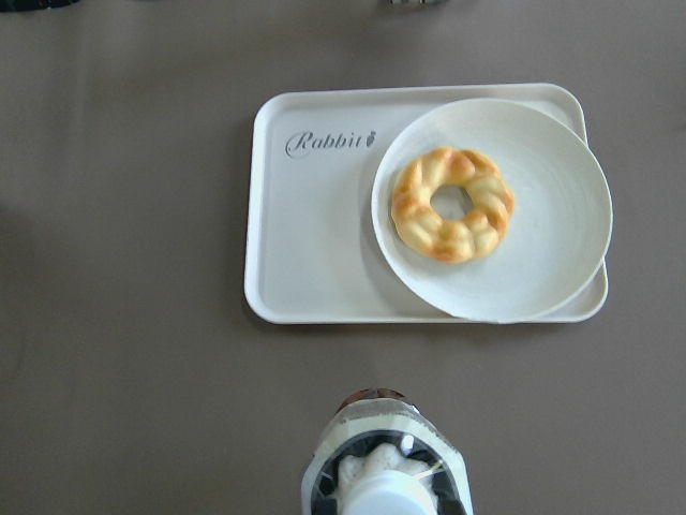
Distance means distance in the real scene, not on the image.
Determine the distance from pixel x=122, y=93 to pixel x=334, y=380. Close to 0.37 meters.
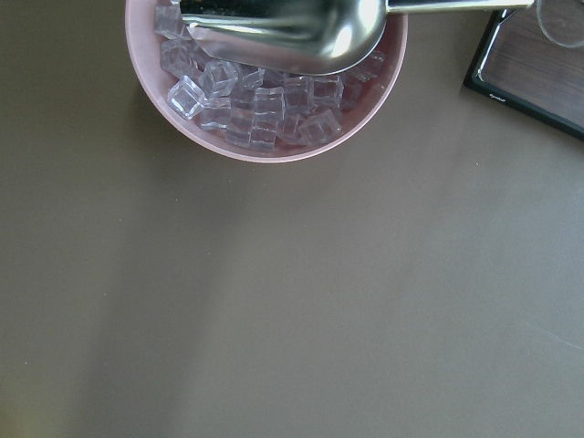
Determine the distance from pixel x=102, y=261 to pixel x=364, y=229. Close to 0.25 meters.
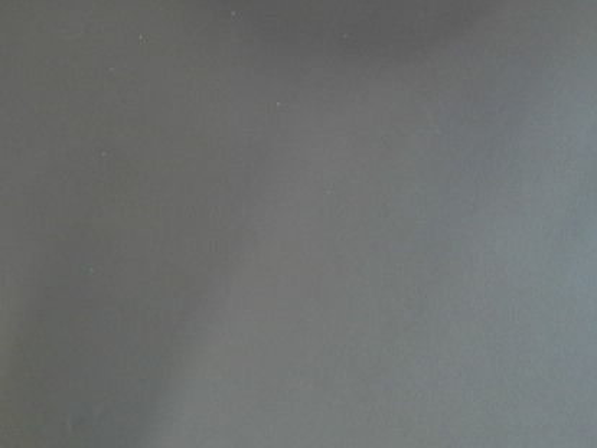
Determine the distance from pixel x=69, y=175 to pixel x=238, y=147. Close to 0.10 meters.
